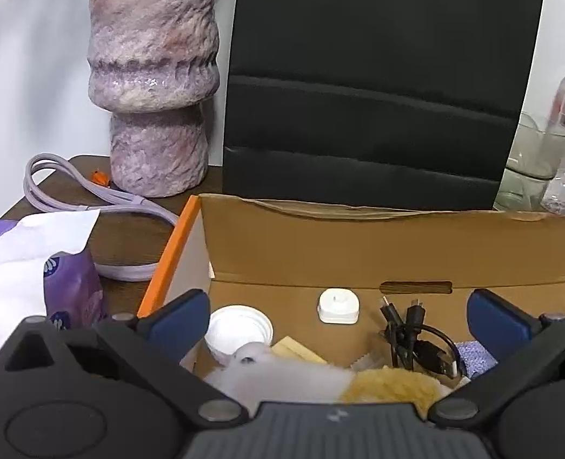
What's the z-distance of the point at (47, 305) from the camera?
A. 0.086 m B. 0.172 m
B

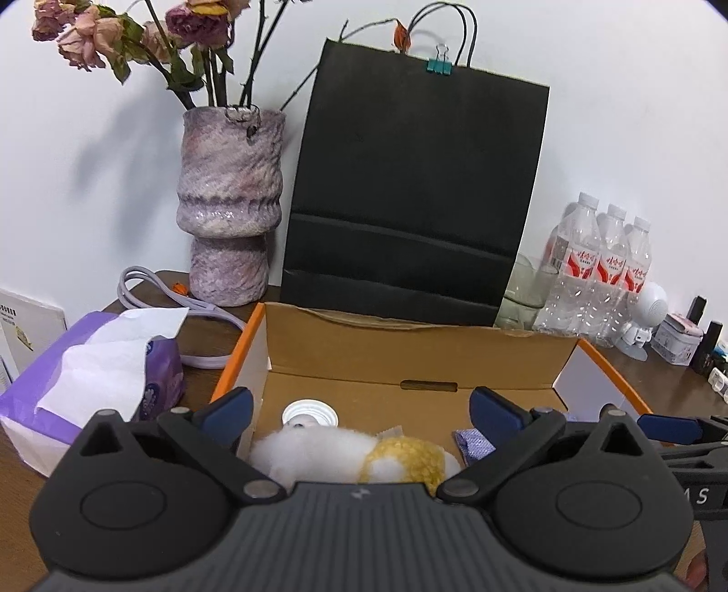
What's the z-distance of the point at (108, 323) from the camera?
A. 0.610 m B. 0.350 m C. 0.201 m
C

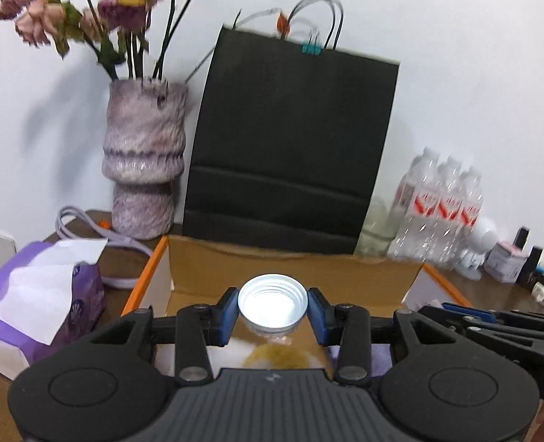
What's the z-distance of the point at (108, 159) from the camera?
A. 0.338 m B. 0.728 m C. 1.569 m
A

